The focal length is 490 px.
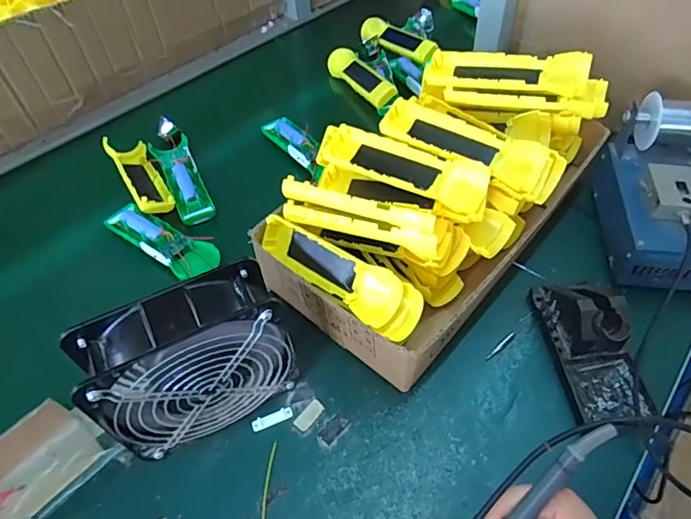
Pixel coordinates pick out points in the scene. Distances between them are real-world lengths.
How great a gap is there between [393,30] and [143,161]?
0.504 meters

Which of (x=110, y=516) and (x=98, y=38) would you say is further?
(x=98, y=38)

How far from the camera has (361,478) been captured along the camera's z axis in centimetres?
42.7

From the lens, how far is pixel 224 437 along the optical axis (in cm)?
45.7

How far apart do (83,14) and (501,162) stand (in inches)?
26.05

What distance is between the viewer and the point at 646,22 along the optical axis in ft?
1.954

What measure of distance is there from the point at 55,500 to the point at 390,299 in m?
0.330

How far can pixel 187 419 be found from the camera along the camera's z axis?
41.7 centimetres

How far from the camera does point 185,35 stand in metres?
0.877

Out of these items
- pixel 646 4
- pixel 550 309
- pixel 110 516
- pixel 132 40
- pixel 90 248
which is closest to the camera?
pixel 110 516

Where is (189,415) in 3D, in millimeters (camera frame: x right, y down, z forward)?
(-127, 129, 414)

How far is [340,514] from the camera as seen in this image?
0.410 meters

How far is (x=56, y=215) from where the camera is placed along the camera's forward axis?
2.517 feet

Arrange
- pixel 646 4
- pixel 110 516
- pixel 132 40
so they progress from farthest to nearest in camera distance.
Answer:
pixel 132 40 → pixel 646 4 → pixel 110 516

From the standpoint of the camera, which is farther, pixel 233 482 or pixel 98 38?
pixel 98 38

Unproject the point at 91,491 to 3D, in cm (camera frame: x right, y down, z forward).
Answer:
(-21.5, 19.8, 43.7)

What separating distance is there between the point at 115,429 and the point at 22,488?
0.431 ft

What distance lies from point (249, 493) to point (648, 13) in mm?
713

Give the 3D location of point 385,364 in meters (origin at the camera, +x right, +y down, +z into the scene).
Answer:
(0.038, 0.097, 0.450)

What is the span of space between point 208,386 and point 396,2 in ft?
4.106

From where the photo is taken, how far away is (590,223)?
584 mm

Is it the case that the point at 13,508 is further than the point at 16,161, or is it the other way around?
the point at 16,161

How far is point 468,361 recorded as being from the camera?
1.608 ft
